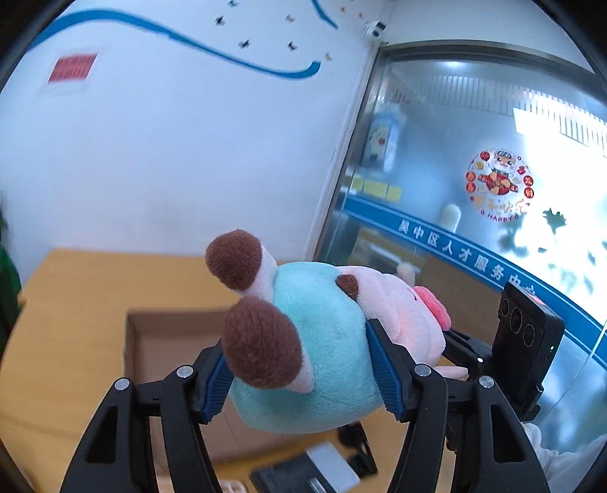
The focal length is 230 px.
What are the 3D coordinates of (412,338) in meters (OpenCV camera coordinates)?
(0.065, 0.045, 0.123)

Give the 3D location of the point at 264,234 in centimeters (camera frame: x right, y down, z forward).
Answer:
(-19.1, -14.0, 114.5)

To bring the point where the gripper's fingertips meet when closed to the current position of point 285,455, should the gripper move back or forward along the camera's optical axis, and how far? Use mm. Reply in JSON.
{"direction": "forward", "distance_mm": 181}

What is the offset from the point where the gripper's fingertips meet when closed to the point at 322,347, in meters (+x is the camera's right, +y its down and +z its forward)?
(0.009, 0.003, -0.030)

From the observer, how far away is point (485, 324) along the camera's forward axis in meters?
0.67

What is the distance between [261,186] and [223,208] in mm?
201

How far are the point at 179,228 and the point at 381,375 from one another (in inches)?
39.24

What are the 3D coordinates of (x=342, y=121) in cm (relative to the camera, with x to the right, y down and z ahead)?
(21.2, -77.0, 109.3)

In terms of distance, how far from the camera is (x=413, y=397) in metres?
0.06

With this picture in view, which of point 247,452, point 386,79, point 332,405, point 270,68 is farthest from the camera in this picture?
point 386,79

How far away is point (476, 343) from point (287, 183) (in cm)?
103.9

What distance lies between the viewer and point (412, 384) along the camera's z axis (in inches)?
2.76

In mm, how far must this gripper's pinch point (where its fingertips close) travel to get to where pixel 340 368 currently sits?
39

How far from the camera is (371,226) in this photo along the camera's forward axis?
3.737ft

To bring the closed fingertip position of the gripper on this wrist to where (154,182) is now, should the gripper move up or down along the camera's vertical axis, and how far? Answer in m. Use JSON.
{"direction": "up", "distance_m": 0.353}

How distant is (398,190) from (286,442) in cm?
107.4

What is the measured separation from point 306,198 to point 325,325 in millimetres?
1144

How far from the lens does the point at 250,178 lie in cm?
97.5

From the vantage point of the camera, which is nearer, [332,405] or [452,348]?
[332,405]

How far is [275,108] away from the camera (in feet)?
2.89

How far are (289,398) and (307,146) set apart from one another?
1153 mm

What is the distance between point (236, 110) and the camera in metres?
0.80

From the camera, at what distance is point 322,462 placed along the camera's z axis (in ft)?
0.96

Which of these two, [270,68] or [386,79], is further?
[386,79]

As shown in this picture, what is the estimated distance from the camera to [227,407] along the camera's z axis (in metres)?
0.37

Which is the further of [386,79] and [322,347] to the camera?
[386,79]

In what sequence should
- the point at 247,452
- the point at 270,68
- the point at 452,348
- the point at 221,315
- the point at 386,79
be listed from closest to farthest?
the point at 452,348 → the point at 247,452 → the point at 221,315 → the point at 270,68 → the point at 386,79
